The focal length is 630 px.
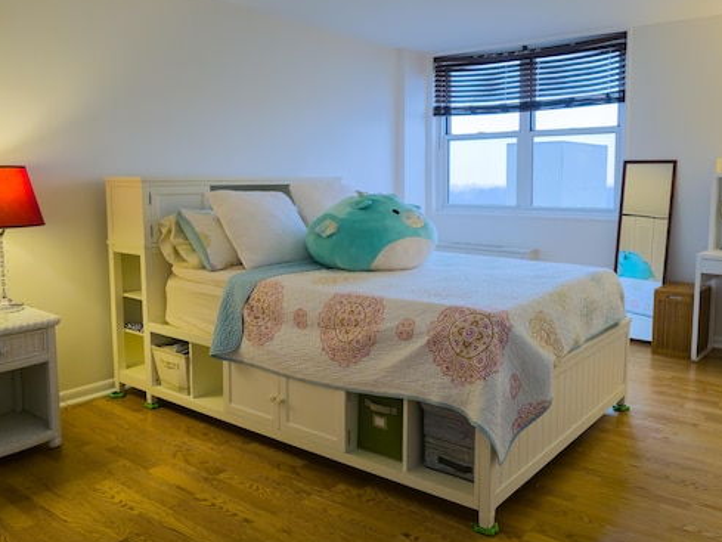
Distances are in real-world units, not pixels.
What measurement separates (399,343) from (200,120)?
7.54ft

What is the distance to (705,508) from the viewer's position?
7.58ft

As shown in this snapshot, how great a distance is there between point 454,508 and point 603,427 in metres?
1.11

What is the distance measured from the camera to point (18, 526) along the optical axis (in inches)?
89.3

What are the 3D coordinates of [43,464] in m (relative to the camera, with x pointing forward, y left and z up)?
(2.75, 1.34, -0.81)

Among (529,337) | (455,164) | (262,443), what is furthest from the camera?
(455,164)

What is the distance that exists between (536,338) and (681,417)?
135 cm

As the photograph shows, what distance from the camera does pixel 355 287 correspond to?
2663mm

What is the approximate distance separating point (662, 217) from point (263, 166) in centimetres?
287

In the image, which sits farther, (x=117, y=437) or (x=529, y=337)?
(x=117, y=437)

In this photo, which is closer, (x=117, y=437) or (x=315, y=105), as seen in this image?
(x=117, y=437)

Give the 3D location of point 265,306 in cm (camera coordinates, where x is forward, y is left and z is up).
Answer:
(279, 42, -15)

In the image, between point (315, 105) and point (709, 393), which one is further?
point (315, 105)

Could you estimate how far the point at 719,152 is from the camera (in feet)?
13.9

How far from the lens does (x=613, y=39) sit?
180 inches

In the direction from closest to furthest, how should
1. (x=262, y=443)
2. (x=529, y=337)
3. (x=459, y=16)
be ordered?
(x=529, y=337) < (x=262, y=443) < (x=459, y=16)

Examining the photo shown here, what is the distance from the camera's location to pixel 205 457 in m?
2.79

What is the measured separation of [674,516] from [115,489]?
208 cm

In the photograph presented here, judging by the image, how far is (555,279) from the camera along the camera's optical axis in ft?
9.11

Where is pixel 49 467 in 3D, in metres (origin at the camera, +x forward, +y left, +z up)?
(2.72, 1.30, -0.82)

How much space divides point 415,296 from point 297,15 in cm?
265

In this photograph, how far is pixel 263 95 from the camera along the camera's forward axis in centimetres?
429

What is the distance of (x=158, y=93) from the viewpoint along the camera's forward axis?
3.68 m
